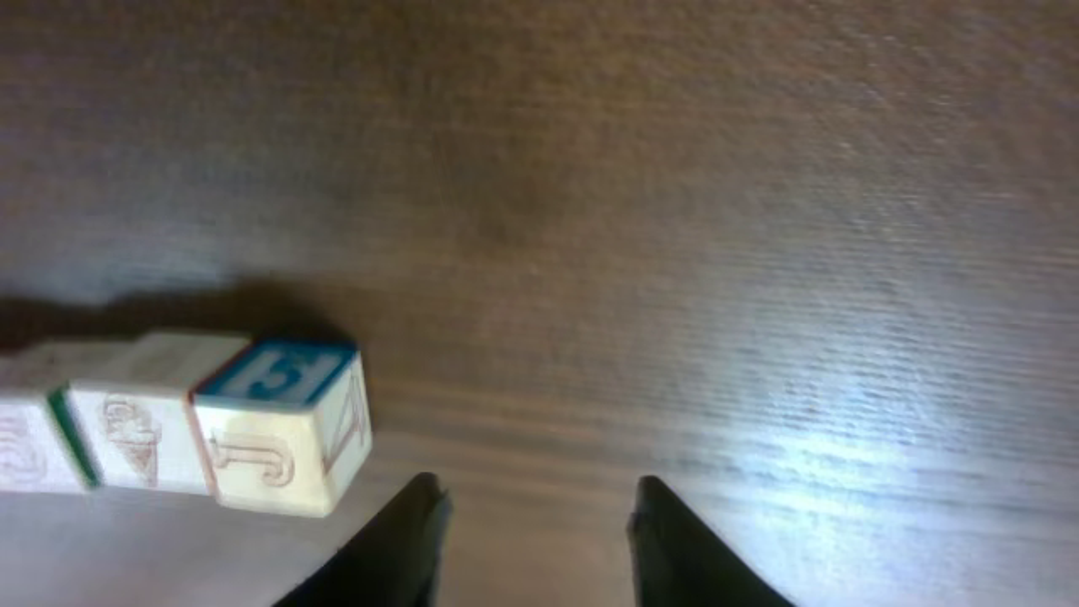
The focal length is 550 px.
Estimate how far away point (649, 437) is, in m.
0.148
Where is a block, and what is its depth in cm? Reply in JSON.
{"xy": [282, 403], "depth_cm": 12.3}
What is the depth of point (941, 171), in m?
0.114
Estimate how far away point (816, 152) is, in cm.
11.6
